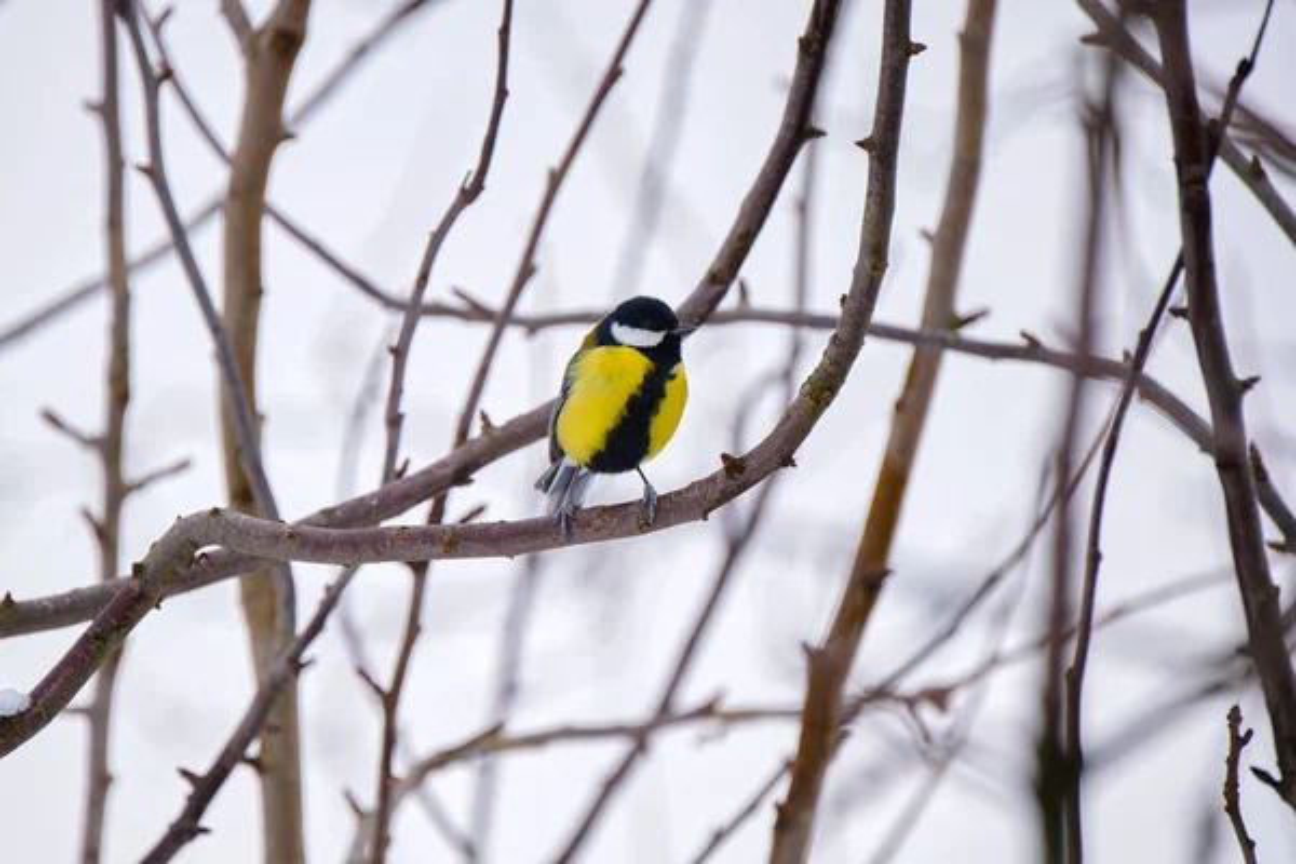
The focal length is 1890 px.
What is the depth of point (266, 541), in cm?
68.3
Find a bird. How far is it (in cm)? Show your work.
Location: (616, 405)
Edge pixels: (560, 528), (664, 303)
Apparent span = √((664 - 560)² + (528 - 303)²) = 248 px
True span ≈ 11.5 cm
Depth = focal length × true span / apparent span = 1890 × 11.5 / 248 = 87.6 cm
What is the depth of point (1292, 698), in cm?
54.2
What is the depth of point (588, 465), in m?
0.881
